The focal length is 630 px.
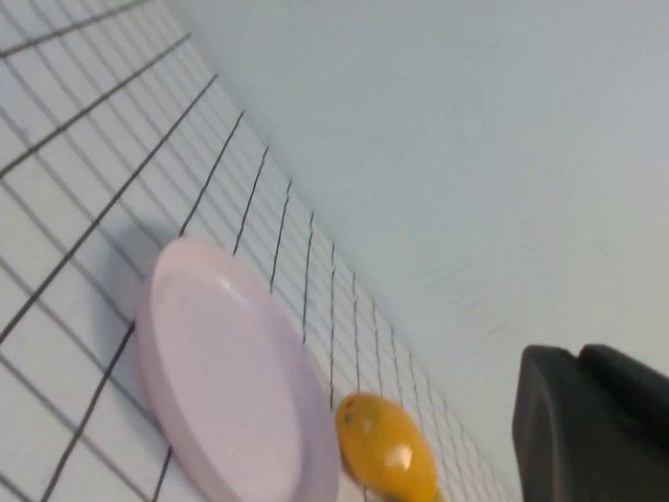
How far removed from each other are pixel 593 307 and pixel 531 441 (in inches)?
30.94

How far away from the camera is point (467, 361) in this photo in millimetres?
884

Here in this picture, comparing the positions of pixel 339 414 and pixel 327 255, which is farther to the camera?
pixel 327 255

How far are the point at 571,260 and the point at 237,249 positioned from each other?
465 mm

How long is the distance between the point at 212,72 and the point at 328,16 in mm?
153

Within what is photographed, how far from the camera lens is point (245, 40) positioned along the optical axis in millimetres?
724

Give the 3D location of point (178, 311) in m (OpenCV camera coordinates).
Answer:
(-0.094, 0.032, 0.390)

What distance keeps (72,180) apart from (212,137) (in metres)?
0.272

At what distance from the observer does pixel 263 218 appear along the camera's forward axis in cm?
63.8

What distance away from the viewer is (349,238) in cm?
81.8

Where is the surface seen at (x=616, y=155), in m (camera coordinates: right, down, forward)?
(0.330, -0.121, 0.736)

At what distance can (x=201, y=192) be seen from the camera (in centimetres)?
53.0

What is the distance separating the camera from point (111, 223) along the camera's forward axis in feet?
1.260

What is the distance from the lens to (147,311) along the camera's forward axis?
334 millimetres

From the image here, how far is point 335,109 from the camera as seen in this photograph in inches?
29.40

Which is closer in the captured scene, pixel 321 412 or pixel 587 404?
pixel 587 404

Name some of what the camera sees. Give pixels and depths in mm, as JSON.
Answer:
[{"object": "pink plate", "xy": [225, 366], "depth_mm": 406}]

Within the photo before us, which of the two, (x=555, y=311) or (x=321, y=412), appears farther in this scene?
(x=555, y=311)
